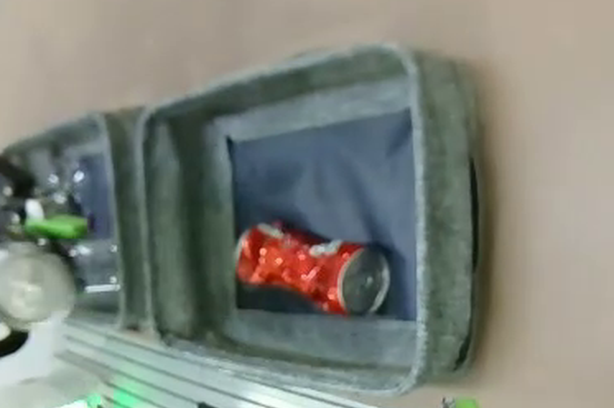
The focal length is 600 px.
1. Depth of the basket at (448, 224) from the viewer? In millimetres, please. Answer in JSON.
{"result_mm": 354}
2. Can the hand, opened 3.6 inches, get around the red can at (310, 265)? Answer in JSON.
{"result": true}
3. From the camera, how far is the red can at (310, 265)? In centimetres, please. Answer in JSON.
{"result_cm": 43.8}
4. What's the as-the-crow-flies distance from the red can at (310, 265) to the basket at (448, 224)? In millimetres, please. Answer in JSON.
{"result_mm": 118}
